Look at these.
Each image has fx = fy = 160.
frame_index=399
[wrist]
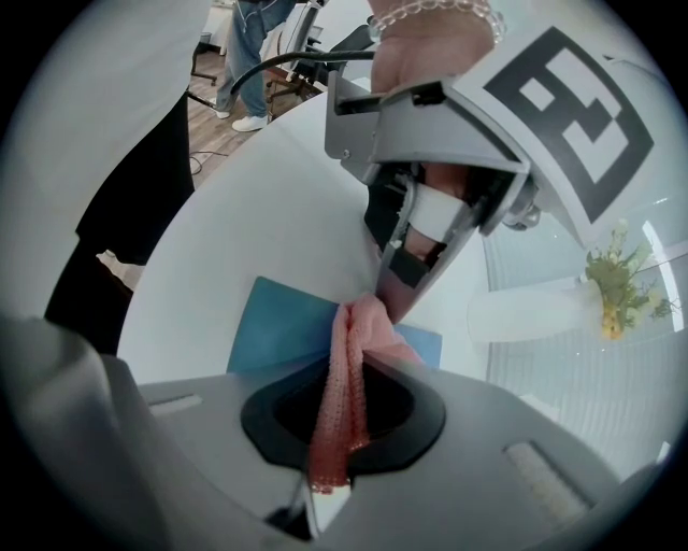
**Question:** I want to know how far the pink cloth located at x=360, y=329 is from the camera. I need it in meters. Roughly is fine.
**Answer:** About 0.11 m

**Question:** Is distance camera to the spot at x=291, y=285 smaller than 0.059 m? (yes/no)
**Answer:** No

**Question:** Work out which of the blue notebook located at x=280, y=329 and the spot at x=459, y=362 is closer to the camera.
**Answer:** The blue notebook located at x=280, y=329

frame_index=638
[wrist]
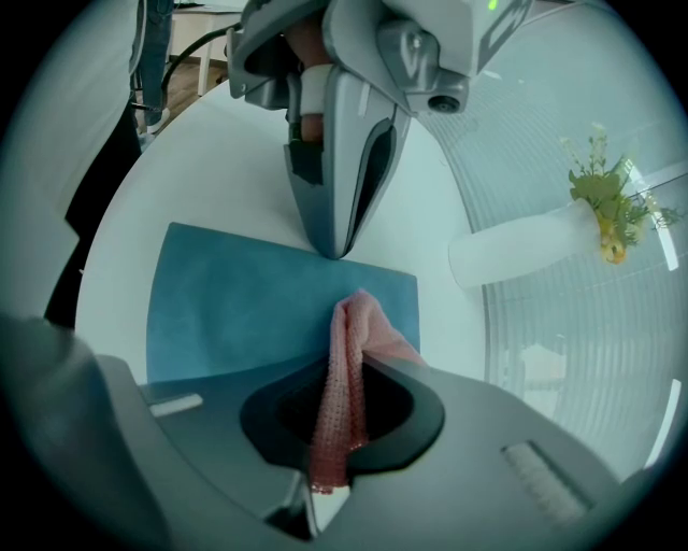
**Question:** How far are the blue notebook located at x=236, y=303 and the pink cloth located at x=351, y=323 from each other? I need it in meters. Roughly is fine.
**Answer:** About 0.08 m

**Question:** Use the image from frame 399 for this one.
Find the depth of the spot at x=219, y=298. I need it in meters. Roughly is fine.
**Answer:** About 0.09 m

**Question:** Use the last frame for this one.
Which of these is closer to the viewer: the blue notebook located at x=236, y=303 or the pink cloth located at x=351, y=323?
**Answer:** The blue notebook

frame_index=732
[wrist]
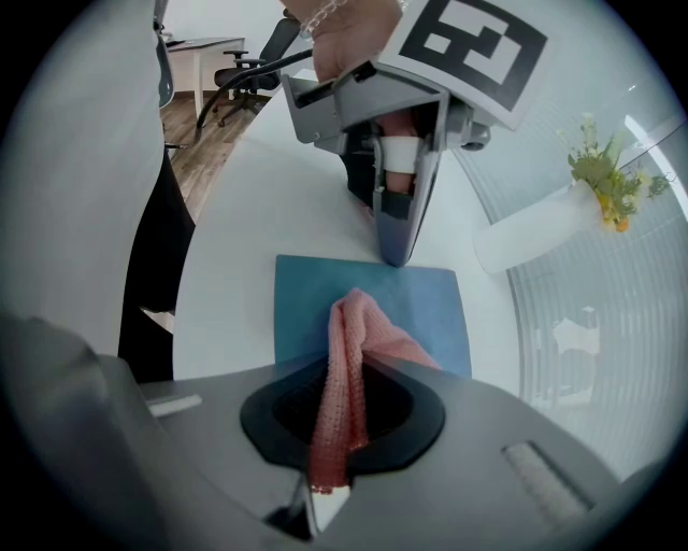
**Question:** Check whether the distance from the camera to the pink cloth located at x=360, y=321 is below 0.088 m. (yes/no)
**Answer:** No

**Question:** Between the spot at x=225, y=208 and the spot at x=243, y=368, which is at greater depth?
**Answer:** The spot at x=225, y=208

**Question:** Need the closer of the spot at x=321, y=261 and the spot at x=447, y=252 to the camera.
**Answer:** The spot at x=321, y=261

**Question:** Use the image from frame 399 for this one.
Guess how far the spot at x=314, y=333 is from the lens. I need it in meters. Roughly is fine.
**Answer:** About 0.11 m

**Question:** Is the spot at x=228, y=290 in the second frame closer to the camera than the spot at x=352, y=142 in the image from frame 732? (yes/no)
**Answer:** Yes

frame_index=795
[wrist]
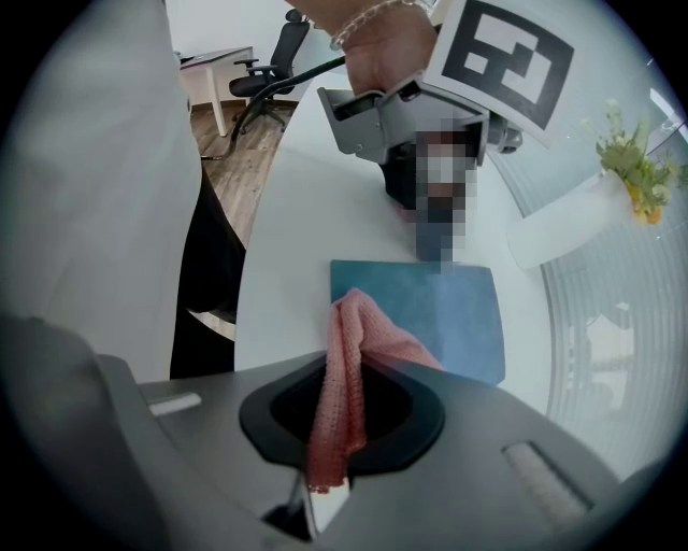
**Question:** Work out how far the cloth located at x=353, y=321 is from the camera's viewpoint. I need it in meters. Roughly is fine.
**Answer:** About 0.11 m

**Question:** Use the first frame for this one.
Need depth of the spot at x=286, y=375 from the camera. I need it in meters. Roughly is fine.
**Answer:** About 0.07 m

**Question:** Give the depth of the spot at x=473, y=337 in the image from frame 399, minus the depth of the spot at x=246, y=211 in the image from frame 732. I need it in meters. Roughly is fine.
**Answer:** 0.14 m

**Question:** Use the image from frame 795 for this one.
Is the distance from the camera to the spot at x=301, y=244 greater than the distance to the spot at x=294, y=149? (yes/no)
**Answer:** No

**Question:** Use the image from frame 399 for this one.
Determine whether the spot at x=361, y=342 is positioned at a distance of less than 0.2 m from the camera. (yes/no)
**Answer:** Yes

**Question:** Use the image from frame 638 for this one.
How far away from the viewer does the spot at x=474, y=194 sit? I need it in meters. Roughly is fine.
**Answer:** About 0.44 m

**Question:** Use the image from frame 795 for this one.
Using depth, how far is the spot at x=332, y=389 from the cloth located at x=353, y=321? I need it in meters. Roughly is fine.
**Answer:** About 0.05 m

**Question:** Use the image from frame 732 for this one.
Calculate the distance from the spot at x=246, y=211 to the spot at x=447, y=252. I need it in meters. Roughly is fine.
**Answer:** About 0.27 m

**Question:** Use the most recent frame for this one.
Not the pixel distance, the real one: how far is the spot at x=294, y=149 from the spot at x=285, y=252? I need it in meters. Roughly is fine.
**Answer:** About 0.15 m

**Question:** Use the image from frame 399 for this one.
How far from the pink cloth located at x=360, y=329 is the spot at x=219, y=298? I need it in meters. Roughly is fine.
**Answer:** About 0.10 m

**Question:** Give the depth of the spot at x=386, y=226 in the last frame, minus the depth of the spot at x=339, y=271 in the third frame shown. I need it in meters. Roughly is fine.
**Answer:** 0.03 m

